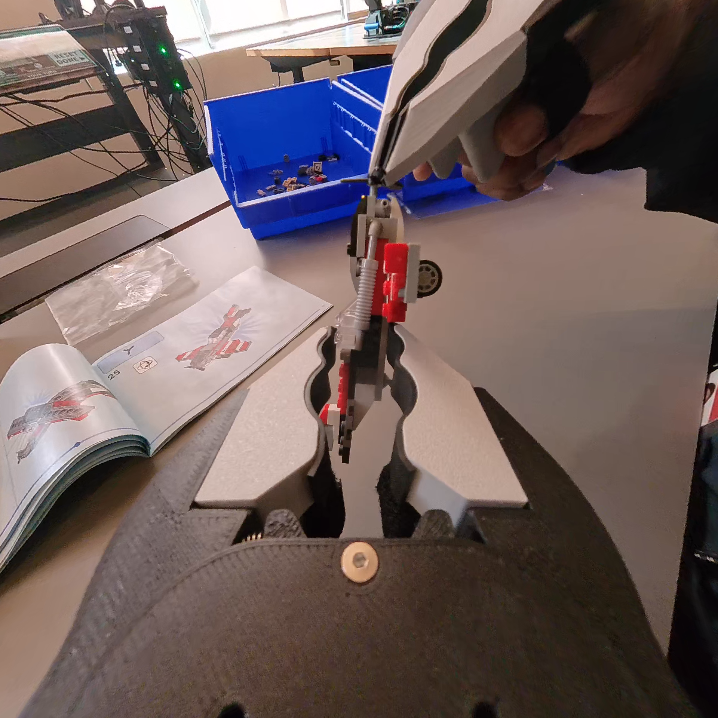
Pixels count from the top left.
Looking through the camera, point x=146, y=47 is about 39 in away.
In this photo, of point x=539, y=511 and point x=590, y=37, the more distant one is point x=590, y=37.
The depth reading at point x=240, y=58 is 90 in.
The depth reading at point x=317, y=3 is 104 in.
